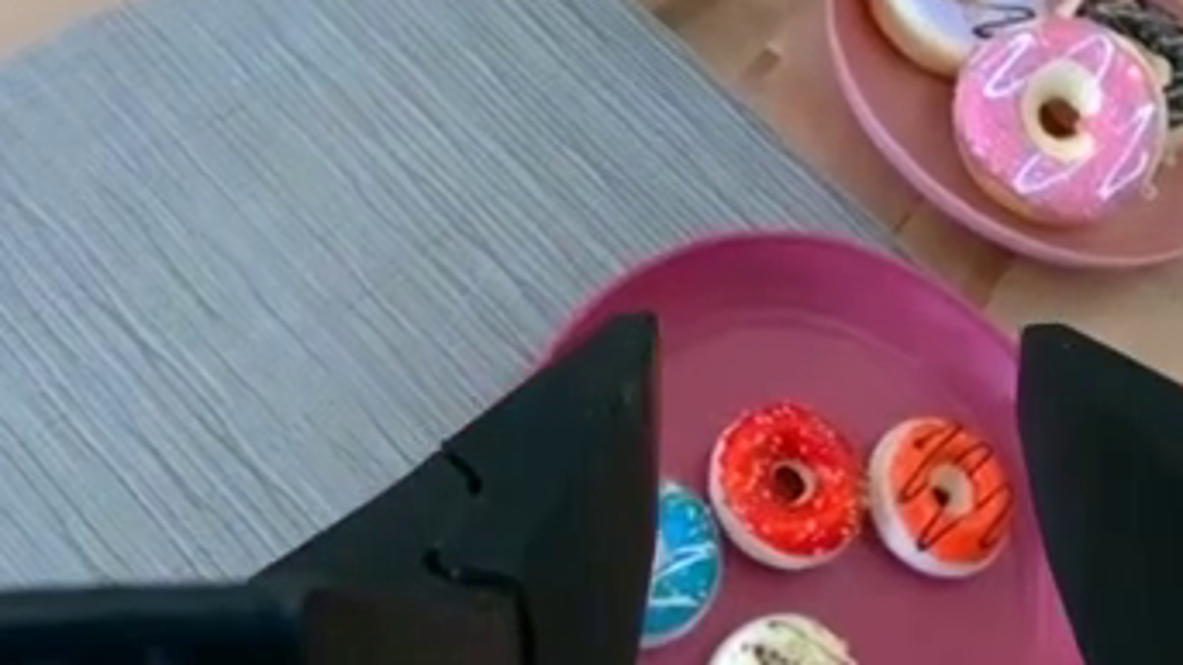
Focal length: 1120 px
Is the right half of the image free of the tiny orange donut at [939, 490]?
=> no
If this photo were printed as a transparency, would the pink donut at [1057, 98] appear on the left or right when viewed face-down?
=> left
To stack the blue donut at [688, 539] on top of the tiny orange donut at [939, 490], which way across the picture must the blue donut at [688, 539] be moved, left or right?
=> right
